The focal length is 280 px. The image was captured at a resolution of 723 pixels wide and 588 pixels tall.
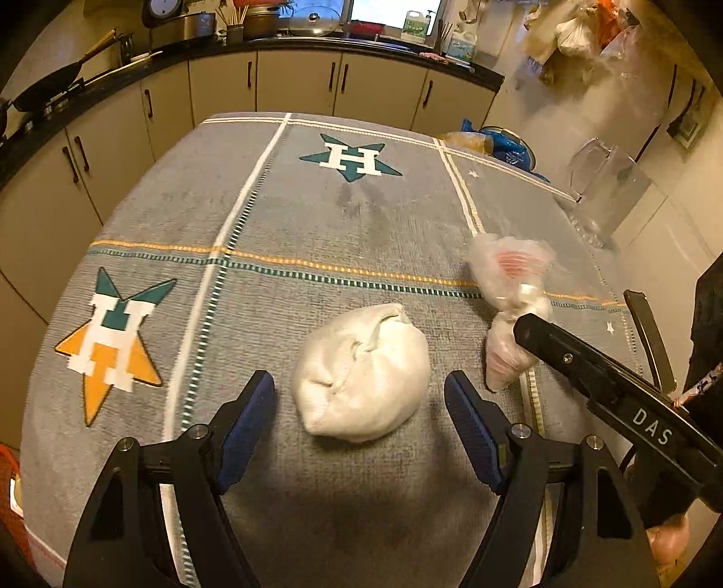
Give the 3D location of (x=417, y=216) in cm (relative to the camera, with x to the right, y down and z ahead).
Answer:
(4.9, -7.1, 22.8)

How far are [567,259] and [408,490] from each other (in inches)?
11.53

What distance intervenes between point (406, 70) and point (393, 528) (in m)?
1.346

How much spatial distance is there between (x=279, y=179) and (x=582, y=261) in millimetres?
355

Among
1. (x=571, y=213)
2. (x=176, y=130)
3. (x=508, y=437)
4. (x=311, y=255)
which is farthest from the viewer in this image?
(x=176, y=130)

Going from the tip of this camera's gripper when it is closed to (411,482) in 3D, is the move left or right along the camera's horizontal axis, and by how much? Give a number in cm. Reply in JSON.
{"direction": "right", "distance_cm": 2.6}

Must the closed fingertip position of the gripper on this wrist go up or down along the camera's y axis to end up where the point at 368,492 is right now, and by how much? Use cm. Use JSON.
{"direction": "down", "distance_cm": 5.6}

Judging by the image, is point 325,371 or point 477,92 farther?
point 477,92

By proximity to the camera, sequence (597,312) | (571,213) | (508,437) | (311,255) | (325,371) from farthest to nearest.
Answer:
(571,213)
(597,312)
(311,255)
(325,371)
(508,437)

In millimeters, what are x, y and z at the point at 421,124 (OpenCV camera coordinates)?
(286, -816, 1086)

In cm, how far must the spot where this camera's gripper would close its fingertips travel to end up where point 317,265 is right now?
7.9

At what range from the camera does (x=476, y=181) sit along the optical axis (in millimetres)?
298

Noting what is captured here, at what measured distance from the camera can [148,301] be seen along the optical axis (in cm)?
13.7

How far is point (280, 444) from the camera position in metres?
0.114

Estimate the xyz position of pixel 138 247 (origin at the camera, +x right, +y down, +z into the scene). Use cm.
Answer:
(-16.6, -3.9, 15.6)

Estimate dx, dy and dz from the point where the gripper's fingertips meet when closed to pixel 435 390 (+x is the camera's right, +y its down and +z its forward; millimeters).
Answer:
(42, 15, 14)

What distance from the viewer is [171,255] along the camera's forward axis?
159 millimetres

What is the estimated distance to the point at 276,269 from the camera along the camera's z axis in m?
0.169

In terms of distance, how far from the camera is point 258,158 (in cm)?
24.0

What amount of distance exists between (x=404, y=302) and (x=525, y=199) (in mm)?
271

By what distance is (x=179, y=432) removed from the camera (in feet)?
0.340

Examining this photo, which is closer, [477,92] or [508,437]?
[508,437]

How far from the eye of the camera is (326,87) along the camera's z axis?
3.101ft

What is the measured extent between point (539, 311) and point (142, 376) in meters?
0.234

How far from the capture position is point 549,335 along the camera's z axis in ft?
0.385

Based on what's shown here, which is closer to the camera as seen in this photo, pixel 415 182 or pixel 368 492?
pixel 368 492

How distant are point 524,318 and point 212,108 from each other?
4.871ft
